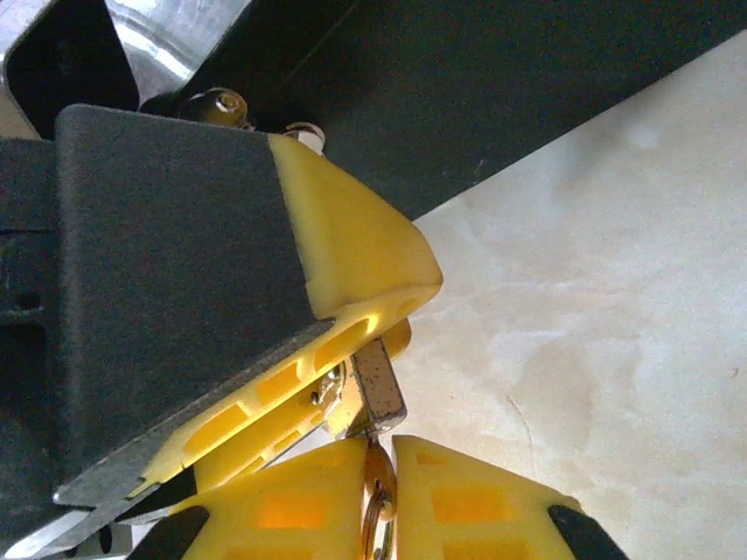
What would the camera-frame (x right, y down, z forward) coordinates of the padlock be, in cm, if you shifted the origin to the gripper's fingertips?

0.1, -1.6, -1.0

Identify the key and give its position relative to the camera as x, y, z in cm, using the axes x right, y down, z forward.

0.1, 3.6, 8.7

